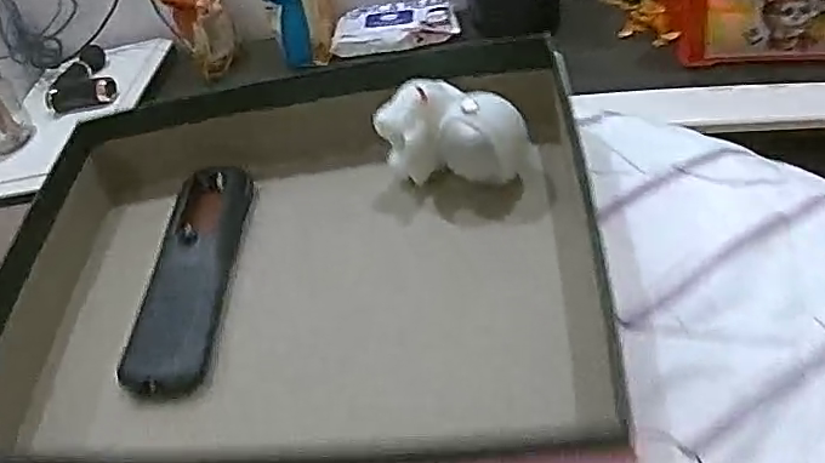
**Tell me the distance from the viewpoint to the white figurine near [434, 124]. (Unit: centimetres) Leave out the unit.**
34.9

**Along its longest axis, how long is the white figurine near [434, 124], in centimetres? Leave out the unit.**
7.3

